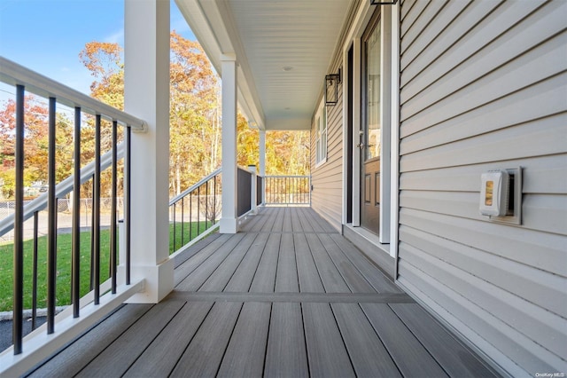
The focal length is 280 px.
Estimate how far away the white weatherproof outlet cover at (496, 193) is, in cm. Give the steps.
Edges: (495, 170), (493, 216)
True size ≈ 15.3 cm
Apparent size = √((495 - 493)² + (216 - 170)²) = 46 px
Depth = focal length × true size / apparent size = 280 × 15.3 / 46 = 93.1 cm
